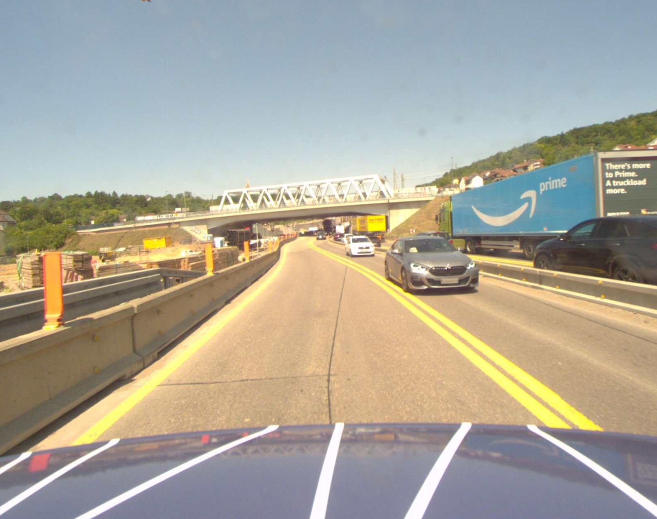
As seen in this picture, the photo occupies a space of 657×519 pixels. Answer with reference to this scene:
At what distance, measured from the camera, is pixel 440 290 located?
1025 centimetres

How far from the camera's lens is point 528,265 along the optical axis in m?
15.7

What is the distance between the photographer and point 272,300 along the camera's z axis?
10261 millimetres

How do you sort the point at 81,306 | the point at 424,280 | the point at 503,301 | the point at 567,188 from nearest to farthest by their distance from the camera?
the point at 81,306 < the point at 503,301 < the point at 424,280 < the point at 567,188

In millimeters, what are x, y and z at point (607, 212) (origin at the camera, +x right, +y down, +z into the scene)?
(9174, -1543, 11901)

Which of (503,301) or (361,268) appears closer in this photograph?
(503,301)

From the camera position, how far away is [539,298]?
27.6 ft

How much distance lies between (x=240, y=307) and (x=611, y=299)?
7.78m

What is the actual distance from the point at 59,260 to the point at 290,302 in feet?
39.3

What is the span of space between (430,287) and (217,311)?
5.58m

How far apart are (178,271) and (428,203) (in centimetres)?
6500

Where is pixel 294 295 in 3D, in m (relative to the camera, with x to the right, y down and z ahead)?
(-0.95, 1.02, 10.95)

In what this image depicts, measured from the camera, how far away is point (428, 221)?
70.0m

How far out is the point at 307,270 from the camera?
1852cm

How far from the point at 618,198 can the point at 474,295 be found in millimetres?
6342

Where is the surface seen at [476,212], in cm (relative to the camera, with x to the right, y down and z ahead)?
(885, -283, 2190)

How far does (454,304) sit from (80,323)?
22.7ft

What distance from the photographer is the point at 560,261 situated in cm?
947

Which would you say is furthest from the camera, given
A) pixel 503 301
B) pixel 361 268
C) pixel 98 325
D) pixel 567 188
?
pixel 361 268

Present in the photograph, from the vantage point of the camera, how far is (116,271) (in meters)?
20.5

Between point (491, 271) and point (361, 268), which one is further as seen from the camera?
point (361, 268)

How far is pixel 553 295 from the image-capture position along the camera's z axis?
8216 mm

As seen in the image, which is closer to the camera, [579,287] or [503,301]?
[579,287]
